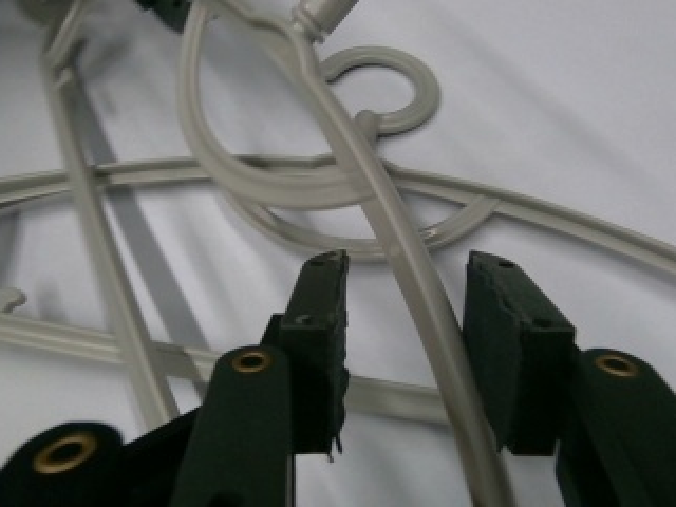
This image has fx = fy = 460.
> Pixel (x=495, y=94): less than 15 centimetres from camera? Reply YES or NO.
NO
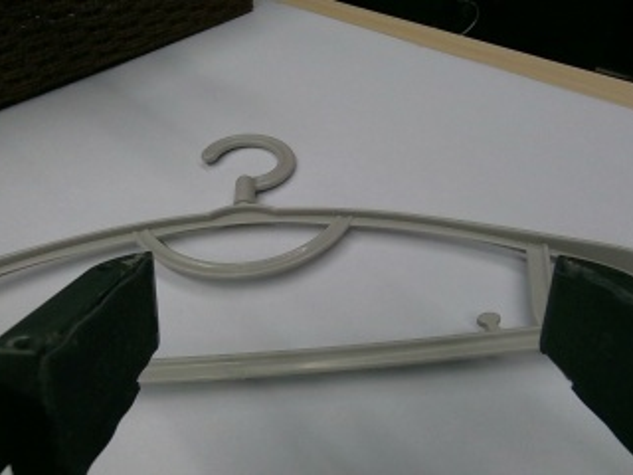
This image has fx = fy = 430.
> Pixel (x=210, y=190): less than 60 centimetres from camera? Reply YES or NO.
YES
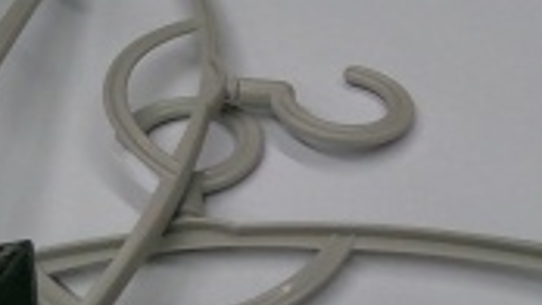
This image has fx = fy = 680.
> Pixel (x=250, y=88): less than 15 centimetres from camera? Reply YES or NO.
NO
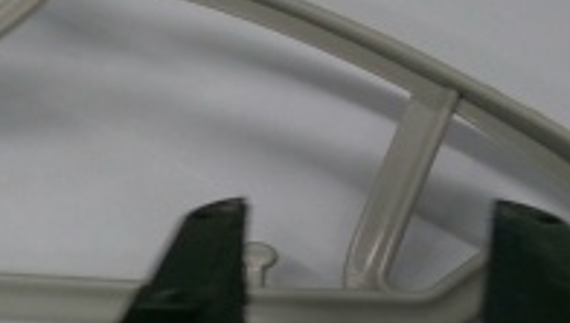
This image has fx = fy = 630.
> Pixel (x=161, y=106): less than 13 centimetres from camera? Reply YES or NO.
NO
